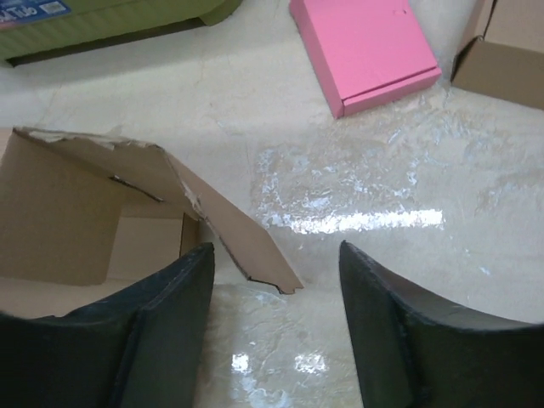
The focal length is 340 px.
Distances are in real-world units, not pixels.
Q: distance between point (193, 15) and point (350, 133)? No need to be exact. Tell me briefly. Answer: 7 inches
Say whether point (193, 15) is located less than 31 inches from the camera that shot this. Answer: Yes
From this vantage point, how far off is point (227, 42)? No need to be exact. Answer in a sentence. Answer: The depth is 13 inches.
what's the real distance point (448, 194) to point (296, 178)
No need to be exact. Answer in a sentence. Answer: My estimate is 5 inches.
Point (467, 54) to point (227, 42), how far? No need to be exact. Tell me briefly. Answer: About 9 inches, straight-line.
